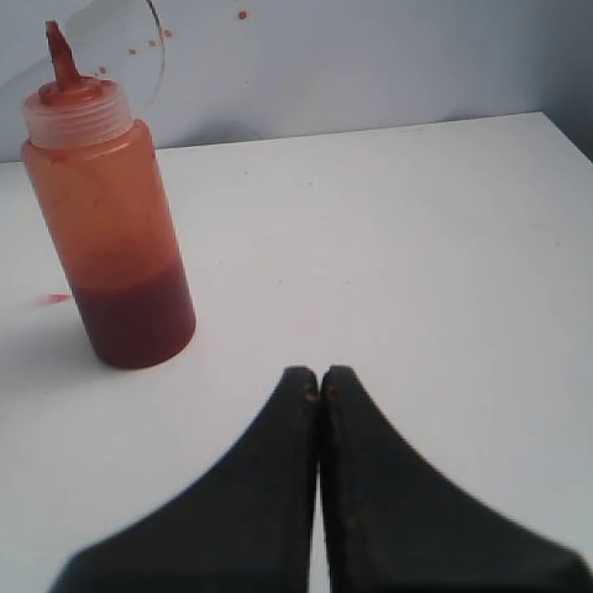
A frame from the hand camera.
Question: how far ahead along the gripper direction is the bottle
Answer: Still 8.7 inches.

Question: Tell me how far the end effector's fingertips are from the red sauce at pixel (141, 324).
Answer: That's about 11.1 inches.

Question: What two moves in the plane normal to the approach direction would put the TCP in line with the bottle?
Answer: Just 4.5 inches left and 0.7 inches up.

